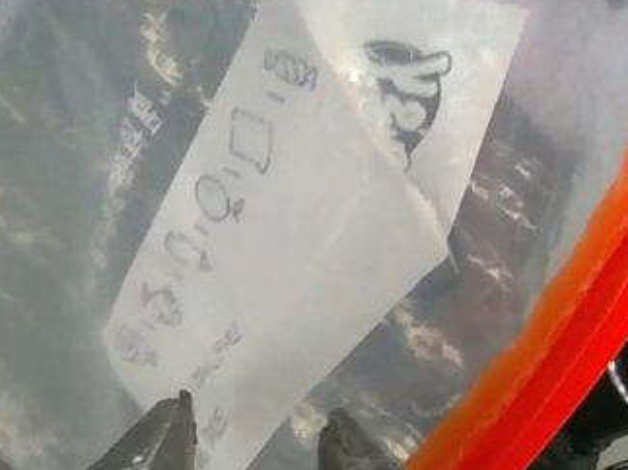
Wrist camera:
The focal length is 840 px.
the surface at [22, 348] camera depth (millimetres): 346
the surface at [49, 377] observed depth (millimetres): 346
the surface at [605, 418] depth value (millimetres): 483
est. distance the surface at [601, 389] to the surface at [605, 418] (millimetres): 20
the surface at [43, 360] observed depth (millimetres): 347
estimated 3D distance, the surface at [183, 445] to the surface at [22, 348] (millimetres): 242
